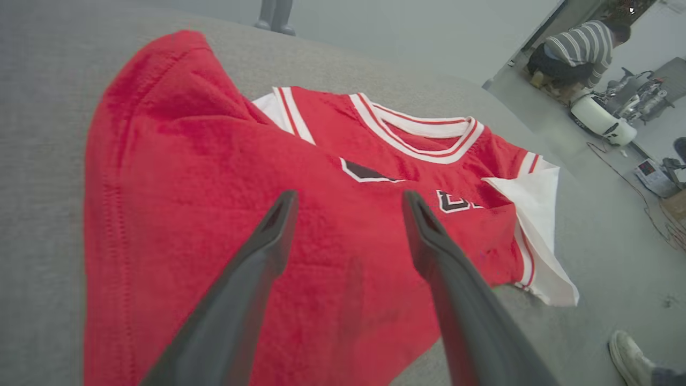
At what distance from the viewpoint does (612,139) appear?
2.550m

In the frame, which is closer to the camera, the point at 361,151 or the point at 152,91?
the point at 152,91

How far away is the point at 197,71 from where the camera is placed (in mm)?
168

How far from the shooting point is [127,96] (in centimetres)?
14.8

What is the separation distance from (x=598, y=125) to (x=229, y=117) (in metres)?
3.440

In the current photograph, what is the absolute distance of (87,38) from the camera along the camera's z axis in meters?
0.171

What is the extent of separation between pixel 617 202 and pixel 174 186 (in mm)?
2491

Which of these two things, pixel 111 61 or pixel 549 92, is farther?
pixel 549 92

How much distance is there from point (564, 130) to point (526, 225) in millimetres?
2749

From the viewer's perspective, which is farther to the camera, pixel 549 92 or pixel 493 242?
pixel 549 92

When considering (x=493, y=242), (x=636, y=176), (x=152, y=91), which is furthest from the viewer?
(x=636, y=176)

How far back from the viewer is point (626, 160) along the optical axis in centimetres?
258.5

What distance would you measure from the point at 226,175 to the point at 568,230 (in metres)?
0.414

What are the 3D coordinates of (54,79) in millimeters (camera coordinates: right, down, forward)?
(-172, -64, 146)

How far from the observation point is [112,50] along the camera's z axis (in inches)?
6.89

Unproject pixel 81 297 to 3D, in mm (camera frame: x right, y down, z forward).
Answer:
(-109, 46, 104)

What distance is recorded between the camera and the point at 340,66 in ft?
1.027

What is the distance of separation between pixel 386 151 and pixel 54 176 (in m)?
0.210

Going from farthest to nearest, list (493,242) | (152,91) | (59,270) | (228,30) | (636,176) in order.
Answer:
(636,176) → (228,30) → (493,242) → (152,91) → (59,270)

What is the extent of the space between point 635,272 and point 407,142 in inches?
17.15

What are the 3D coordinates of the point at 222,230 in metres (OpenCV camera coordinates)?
(-0.060, 0.022, 0.130)

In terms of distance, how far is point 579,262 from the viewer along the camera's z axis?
0.988 ft

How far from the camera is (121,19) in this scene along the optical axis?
194 millimetres
